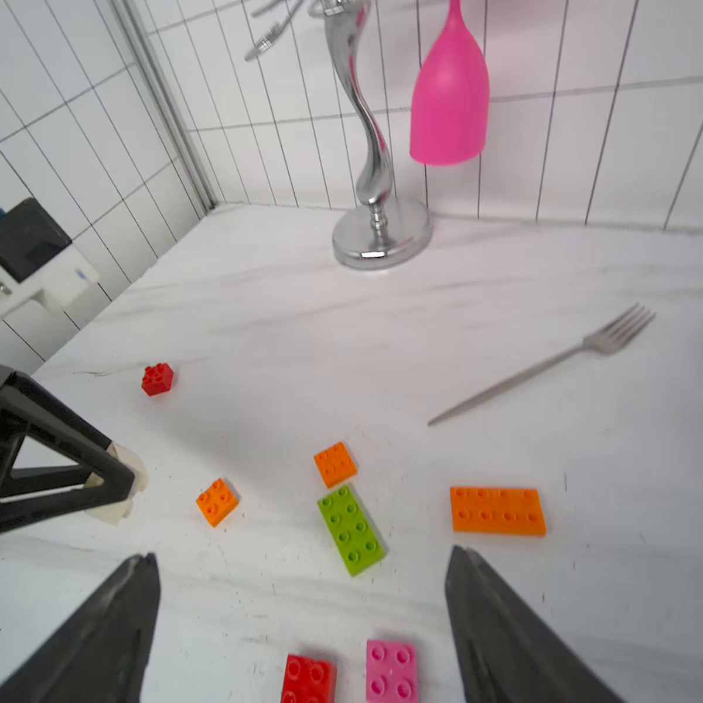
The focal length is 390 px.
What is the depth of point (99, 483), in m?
0.223
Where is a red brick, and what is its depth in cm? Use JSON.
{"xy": [309, 679], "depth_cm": 26.4}
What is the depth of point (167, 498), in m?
0.408
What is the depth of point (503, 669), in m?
0.071
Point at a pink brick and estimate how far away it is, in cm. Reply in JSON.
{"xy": [390, 672], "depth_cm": 25.2}
